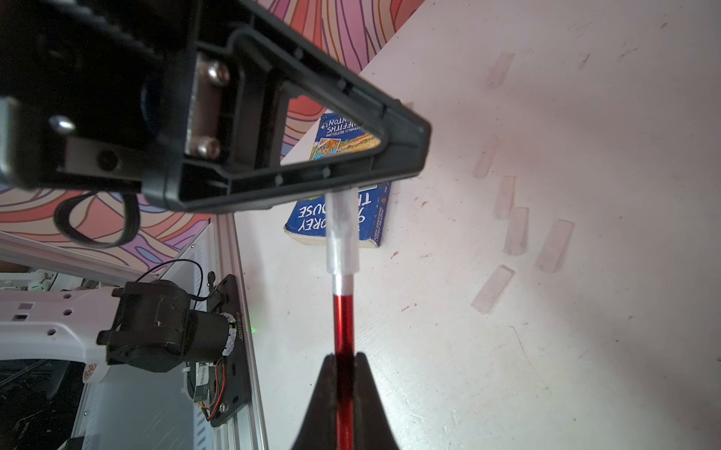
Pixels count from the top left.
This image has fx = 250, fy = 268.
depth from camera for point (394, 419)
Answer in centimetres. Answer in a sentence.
From the viewpoint of this photo, point (394, 419) is 22 cm away.

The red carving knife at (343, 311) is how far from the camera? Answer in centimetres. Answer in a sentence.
From the lens, the red carving knife at (343, 311) is about 9 cm away.

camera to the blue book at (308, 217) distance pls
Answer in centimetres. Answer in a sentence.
The estimated depth of the blue book at (308, 217) from the camera is 35 cm.

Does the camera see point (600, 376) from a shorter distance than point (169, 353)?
Yes

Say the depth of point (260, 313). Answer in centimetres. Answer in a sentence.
Point (260, 313) has a depth from the camera of 38 cm.

